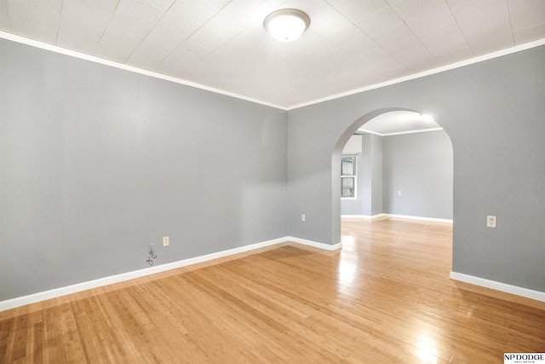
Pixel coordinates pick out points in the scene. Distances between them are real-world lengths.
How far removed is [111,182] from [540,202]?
14.9ft

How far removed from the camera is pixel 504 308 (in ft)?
7.88

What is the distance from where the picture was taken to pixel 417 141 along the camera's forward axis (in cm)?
737

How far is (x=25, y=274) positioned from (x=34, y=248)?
249mm

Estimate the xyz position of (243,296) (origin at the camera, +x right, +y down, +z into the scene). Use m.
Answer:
(-0.31, 1.18, 2.69)

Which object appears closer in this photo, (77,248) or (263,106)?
(77,248)

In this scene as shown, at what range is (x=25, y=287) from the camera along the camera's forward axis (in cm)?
249

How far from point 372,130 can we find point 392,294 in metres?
5.51

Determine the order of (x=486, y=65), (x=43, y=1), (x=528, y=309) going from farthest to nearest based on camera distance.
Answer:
(x=486, y=65) > (x=528, y=309) > (x=43, y=1)

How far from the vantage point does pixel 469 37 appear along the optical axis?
8.17 ft

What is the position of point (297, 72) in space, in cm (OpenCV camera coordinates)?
(32, -139, 328)

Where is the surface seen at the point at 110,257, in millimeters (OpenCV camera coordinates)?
(-1862, 870, 2973)

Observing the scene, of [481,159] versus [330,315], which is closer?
[330,315]

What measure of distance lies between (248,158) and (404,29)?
2.75 m

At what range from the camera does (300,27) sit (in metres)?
2.17

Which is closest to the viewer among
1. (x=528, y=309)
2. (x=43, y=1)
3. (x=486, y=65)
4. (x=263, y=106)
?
(x=43, y=1)

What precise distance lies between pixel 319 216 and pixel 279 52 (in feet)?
8.95

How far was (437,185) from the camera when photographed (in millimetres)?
7039

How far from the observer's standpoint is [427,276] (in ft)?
10.5

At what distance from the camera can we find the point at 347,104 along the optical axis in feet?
13.3

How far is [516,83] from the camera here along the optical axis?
106 inches

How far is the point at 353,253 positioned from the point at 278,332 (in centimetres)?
247

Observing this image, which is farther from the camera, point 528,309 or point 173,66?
point 173,66
